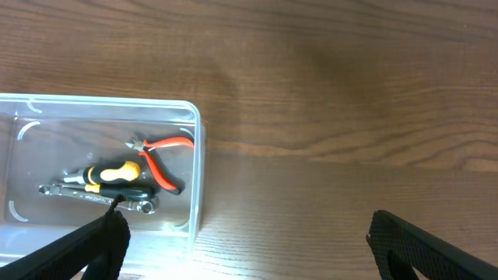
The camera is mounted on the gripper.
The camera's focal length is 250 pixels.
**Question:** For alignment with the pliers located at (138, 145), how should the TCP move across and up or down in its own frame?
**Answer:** left by 16.0 centimeters / down by 9.0 centimeters

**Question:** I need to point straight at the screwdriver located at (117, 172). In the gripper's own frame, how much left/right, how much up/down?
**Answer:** left by 17.9 centimeters / down by 11.3 centimeters

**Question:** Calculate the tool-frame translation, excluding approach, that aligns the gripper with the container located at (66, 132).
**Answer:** left by 27.3 centimeters / down by 7.7 centimeters

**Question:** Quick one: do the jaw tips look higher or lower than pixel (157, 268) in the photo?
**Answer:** higher

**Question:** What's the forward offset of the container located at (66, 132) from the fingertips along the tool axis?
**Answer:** about 27.3 centimeters

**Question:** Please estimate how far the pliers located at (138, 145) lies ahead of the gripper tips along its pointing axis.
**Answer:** about 25.9 centimeters

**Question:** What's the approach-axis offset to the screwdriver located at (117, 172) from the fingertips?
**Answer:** about 22.1 centimeters

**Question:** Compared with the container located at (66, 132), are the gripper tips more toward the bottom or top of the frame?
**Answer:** bottom

